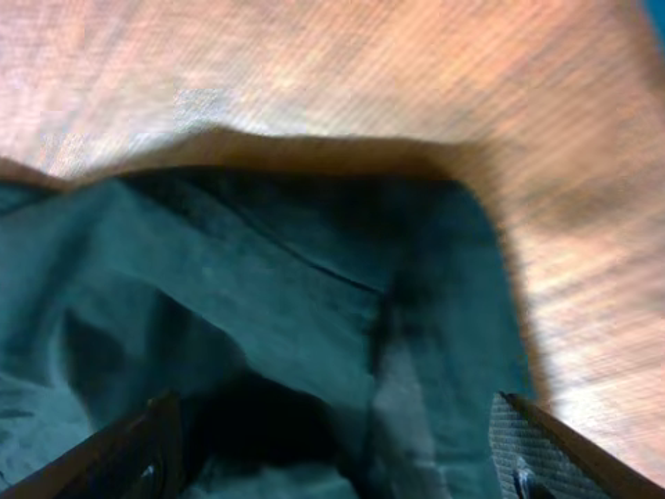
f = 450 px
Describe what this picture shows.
A crumpled dark teal cloth lies on a brown wood-look surface, with two dark ridged gripper fingers at the bottom edge and a bit of something blue in the top right corner.

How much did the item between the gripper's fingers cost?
Can't tell from the photo

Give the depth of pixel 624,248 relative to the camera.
10.8 centimetres

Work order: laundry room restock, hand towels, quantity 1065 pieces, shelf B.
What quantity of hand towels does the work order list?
The work order lists 1065 pieces.

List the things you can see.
dark teal cloth, wood-look surface, two dark ridged gripper fingers, blue object at the corner

